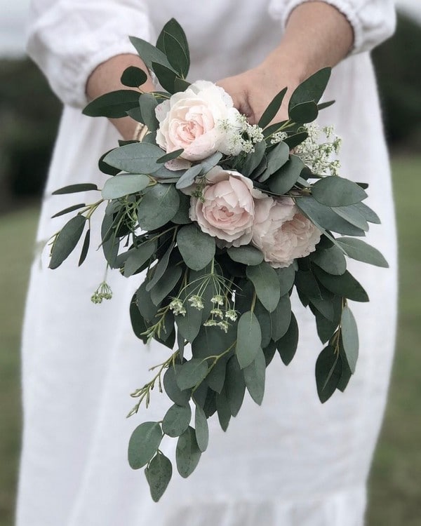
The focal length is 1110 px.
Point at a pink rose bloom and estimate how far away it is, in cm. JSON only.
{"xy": [197, 121], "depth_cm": 108.4}
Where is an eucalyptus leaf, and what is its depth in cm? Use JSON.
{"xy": [326, 217], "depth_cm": 107.6}
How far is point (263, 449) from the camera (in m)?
1.589
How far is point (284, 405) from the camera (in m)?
1.560
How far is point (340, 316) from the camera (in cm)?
115.6
